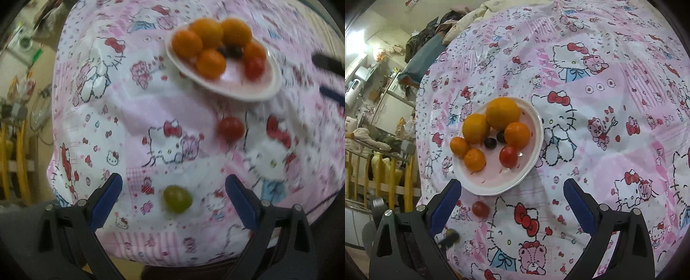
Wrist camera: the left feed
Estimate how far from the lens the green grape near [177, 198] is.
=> About 5.0 inches.
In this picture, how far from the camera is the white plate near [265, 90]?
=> About 5.8 inches.
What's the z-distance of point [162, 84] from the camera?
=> About 6.5 inches.
